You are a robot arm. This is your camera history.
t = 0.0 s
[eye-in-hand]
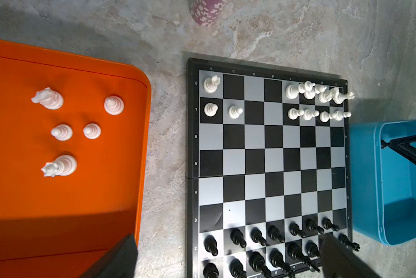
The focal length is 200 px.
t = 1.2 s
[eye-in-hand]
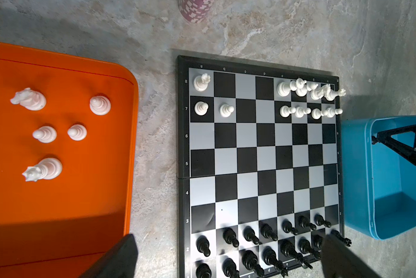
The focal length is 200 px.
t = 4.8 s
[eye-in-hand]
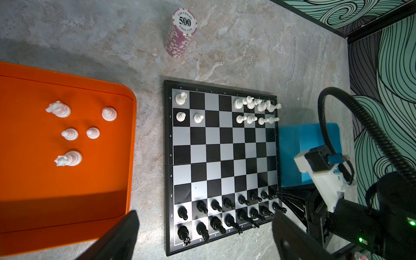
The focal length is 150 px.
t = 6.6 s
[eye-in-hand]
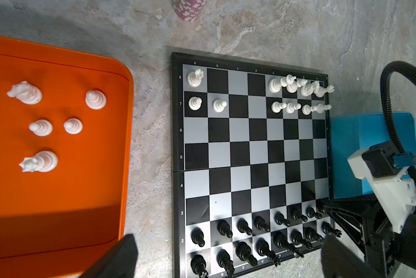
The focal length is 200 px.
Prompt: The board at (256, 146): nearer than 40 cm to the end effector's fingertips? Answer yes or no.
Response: yes

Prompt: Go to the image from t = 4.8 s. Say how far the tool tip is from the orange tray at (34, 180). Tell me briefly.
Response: Looks like 24.7 cm.

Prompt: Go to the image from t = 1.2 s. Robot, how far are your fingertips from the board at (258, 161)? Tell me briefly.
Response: About 19.9 cm straight-line.

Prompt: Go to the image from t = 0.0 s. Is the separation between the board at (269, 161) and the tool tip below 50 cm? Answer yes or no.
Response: yes

